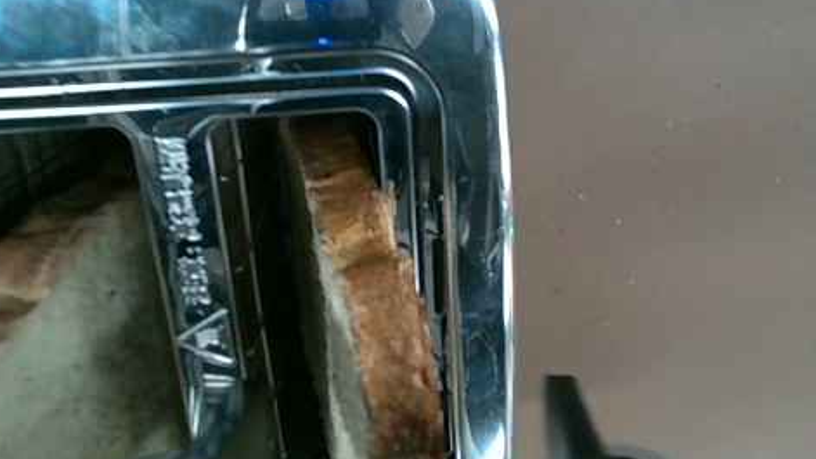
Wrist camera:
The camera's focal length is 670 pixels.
The side offset from the fingertips to the tan bread slice at <368, 349> works out to 6 millimeters to the left.
